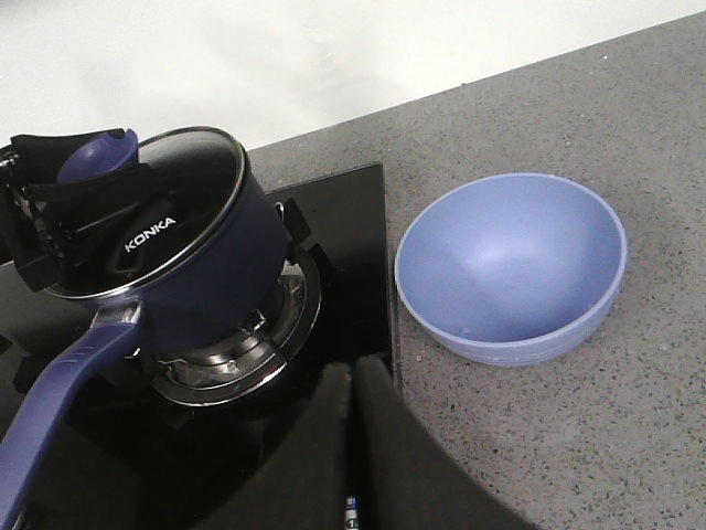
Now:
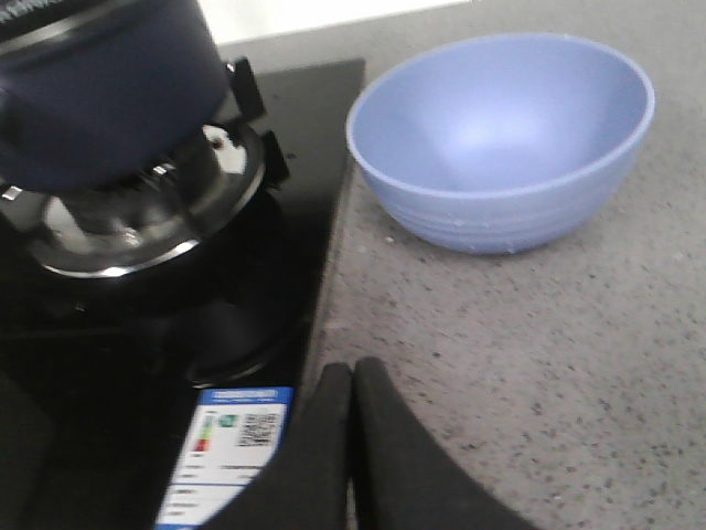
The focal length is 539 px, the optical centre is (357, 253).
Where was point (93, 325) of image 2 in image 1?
[222, 449]
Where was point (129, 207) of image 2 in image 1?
[228, 345]
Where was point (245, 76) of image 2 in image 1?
[294, 213]
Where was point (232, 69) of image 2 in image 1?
[281, 208]
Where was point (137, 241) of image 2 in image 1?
[237, 369]
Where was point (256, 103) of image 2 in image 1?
[304, 229]
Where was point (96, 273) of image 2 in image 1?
[211, 403]
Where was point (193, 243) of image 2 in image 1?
[281, 367]
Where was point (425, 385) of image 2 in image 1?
[490, 478]
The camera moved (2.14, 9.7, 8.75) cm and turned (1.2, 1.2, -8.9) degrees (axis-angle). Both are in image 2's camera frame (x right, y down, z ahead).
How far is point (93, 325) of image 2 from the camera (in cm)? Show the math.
Match in image 1: (222, 449)
Lens distortion: small
Without the rotation = (222, 449) rotated by (-1.2, -1.2, 8.9) degrees = (179, 439)
Disparity in y = 439 - 325 = 114 px
Pixels from centre = 439 - 253 = 186 px
Depth = (focal length * move down - pixels from centre * move ahead) / disparity = (539 * 9.7 - 186 * 8.75) / 114 = (5228.3 - 1627.5) / 114 = 3600.8 / 114 = 31.6 cm
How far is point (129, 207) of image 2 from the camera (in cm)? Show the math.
Match in image 1: (228, 345)
Lens distortion: small
Without the rotation = (228, 345) rotated by (-1.2, -1.2, 8.9) degrees = (202, 335)
Disparity in y = 335 - 207 = 128 px
Pixels from centre = 335 - 253 = 82 px
Depth = (focal length * move down - pixels from centre * move ahead) / disparity = (539 * 9.7 - 82 * 8.75) / 128 = (5228.3 - 717.5) / 128 = 4510.8 / 128 = 35.2 cm
